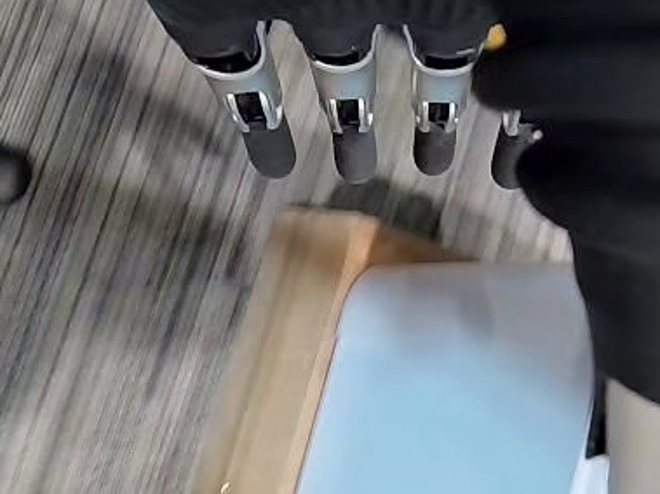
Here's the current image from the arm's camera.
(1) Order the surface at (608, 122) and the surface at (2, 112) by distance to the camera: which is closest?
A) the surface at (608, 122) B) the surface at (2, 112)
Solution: A
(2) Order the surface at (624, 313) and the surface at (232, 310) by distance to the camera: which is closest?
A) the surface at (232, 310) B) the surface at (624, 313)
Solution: B
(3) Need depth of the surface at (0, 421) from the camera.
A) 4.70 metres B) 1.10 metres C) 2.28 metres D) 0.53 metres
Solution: D
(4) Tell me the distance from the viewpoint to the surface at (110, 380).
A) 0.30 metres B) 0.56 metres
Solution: B
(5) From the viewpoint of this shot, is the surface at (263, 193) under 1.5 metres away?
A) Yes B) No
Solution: A
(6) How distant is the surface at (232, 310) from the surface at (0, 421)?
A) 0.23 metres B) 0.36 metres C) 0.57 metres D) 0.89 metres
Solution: A
